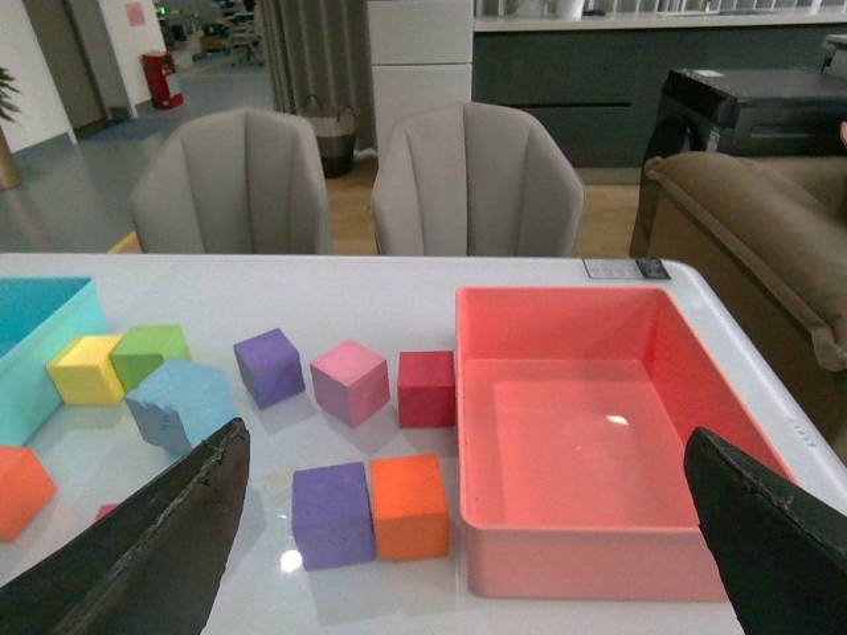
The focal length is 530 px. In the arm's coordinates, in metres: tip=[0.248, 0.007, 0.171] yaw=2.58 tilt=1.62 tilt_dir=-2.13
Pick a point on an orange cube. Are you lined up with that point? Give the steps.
Orange cube: at (412, 506)
Going straight down, the gripper lands: below the picture
Offset right in the picture ≈ -0.026 m
Offset up in the picture ≈ 0.226 m
Picture right, in the arm's axes = (cos(yaw), sin(yaw)) = (cos(2.58), sin(2.58)) = (-0.846, 0.533)
Picture up, in the arm's axes = (-sin(yaw), cos(yaw)) = (-0.533, -0.846)
Move = offset right * picture right + offset up * picture up = -0.026 * (-0.846, 0.533) + 0.226 * (-0.533, -0.846) = (-0.098, -0.205) m
Goal = tip + move = (0.248, 0.007) + (-0.098, -0.205) = (0.150, -0.198) m
Distance to move = sqrt((-0.098)^2 + (-0.205)^2) = 0.227 m
Lined up (within 0.02 m)? 0.227 >= 0.02, so no
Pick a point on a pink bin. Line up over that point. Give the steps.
Pink bin: at (597, 557)
Going straight down, the gripper lands: below the picture
Offset right in the picture ≈ 0.106 m
Offset up in the picture ≈ 0.175 m
Picture right, in the arm's axes = (cos(yaw), sin(yaw)) = (cos(2.58), sin(2.58)) = (-0.846, 0.533)
Picture up, in the arm's axes = (-sin(yaw), cos(yaw)) = (-0.533, -0.846)
Move = offset right * picture right + offset up * picture up = 0.106 * (-0.846, 0.533) + 0.175 * (-0.533, -0.846) = (-0.183, -0.092) m
Goal = tip + move = (0.248, 0.007) + (-0.183, -0.092) = (0.065, -0.085) m
Distance to move = sqrt((-0.183)^2 + (-0.092)^2) = 0.205 m
Lined up before moving (within 0.02 m)? 0.205 >= 0.02, so no
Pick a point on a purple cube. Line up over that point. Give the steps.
Purple cube: at (332, 513)
Going straight down, the gripper lands: below the picture
Offset right in the picture ≈ -0.089 m
Offset up in the picture ≈ 0.220 m
Picture right, in the arm's axes = (cos(yaw), sin(yaw)) = (cos(2.58), sin(2.58)) = (-0.846, 0.533)
Picture up, in the arm's axes = (-sin(yaw), cos(yaw)) = (-0.533, -0.846)
Move = offset right * picture right + offset up * picture up = -0.089 * (-0.846, 0.533) + 0.220 * (-0.533, -0.846) = (-0.042, -0.234) m
Goal = tip + move = (0.248, 0.007) + (-0.042, -0.234) = (0.206, -0.227) m
Distance to move = sqrt((-0.042)^2 + (-0.234)^2) = 0.238 m
Lined up before moving (within 0.02 m)? 0.238 >= 0.02, so no
